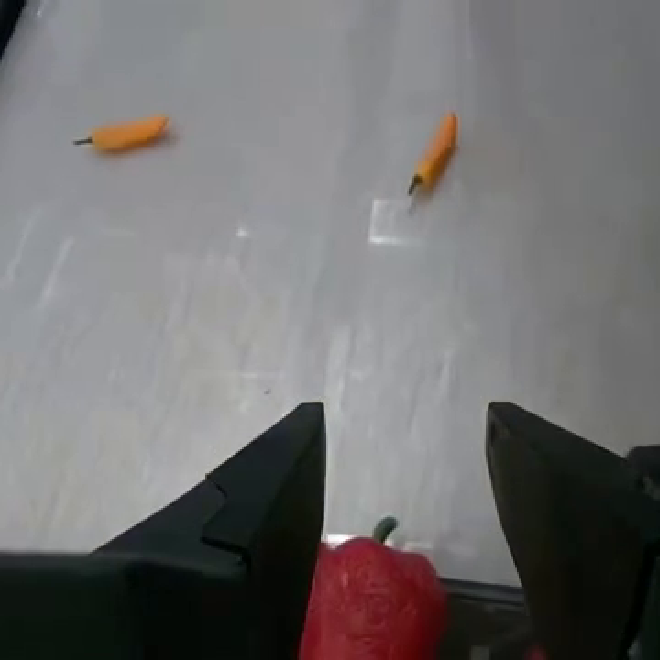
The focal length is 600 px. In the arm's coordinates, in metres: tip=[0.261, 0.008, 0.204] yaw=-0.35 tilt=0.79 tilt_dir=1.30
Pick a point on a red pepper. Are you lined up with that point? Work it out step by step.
Red pepper: pixel (367, 602)
Where the gripper would land if lowered straight down: (408, 550)
Gap right in the picture: about -0.014 m
Gap up in the picture: about -0.025 m
Picture right, in the arm's axes = (cos(yaw), sin(yaw)) = (cos(-0.35), sin(-0.35)) = (0.939, -0.343)
Picture up, in the arm's axes = (-sin(yaw), cos(yaw)) = (0.343, 0.939)
Move = gap right * picture right + gap up * picture up = -0.014 * (0.939, -0.343) + (-0.025) * (0.343, 0.939) = (-0.022, -0.019) m
Goal = tip + move = (0.261, 0.008) + (-0.022, -0.019) = (0.239, -0.011) m
Distance to move = sqrt((-0.022)^2 + (-0.019)^2) = 0.029 m
Lined up (within 0.02 m)? 0.029 >= 0.02, so no
